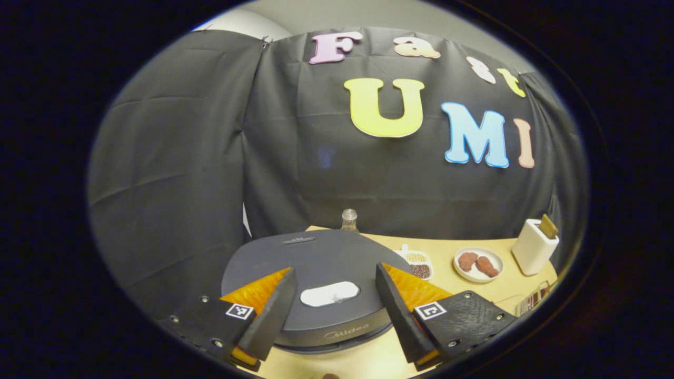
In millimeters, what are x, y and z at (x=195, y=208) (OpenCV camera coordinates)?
(-605, 71, 526)

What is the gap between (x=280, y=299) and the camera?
0.09 meters

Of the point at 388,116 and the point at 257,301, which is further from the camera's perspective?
the point at 388,116

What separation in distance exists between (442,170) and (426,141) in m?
0.15

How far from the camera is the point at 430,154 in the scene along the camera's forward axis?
2.013ft

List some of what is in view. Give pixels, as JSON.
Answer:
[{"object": "pale oval button", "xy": [330, 293]}]

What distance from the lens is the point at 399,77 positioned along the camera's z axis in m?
0.54

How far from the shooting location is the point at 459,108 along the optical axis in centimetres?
50.4

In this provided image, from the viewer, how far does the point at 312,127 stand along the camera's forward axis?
72.0 centimetres

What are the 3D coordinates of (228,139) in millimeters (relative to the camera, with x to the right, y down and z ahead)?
(-540, -305, 668)

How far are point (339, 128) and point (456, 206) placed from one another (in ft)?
2.22

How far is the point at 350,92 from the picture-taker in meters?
0.61

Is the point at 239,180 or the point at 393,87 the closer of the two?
the point at 393,87

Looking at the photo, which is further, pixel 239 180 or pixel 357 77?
pixel 239 180

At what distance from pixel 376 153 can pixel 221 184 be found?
72.3 centimetres

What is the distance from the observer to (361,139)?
67.5cm

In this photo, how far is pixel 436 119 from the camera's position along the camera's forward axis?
0.55 meters

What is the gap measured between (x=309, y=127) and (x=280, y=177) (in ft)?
1.04
